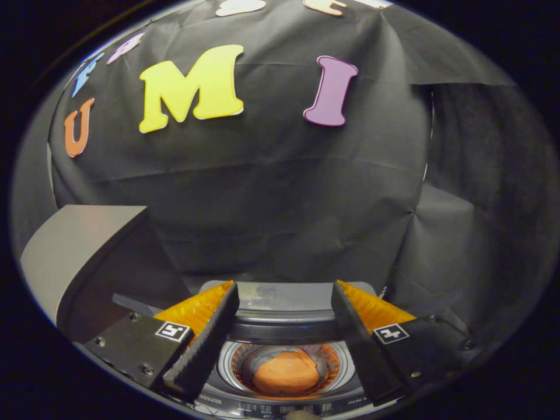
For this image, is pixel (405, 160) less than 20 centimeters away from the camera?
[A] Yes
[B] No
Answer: [B] No
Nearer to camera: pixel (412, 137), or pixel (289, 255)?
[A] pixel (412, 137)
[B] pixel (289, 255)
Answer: [A] pixel (412, 137)
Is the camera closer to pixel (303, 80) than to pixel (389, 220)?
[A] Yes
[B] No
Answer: [A] Yes
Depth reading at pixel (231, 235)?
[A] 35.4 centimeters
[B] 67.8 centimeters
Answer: [B] 67.8 centimeters
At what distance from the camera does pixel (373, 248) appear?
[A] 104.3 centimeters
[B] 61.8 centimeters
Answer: [B] 61.8 centimeters
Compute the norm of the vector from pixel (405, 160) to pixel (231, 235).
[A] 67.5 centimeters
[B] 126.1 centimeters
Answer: [A] 67.5 centimeters
